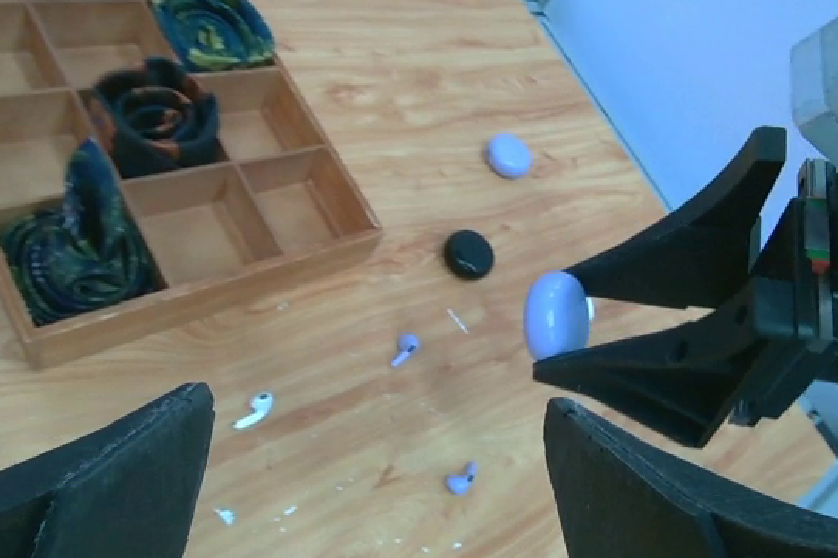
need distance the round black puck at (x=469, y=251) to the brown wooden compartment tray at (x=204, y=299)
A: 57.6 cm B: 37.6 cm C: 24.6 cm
C

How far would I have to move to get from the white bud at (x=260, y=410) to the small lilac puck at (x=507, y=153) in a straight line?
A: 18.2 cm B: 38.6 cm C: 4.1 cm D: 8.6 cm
B

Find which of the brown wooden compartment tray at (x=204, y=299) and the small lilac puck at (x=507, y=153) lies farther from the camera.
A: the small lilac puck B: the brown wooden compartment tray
A

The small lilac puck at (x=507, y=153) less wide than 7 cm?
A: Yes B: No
A

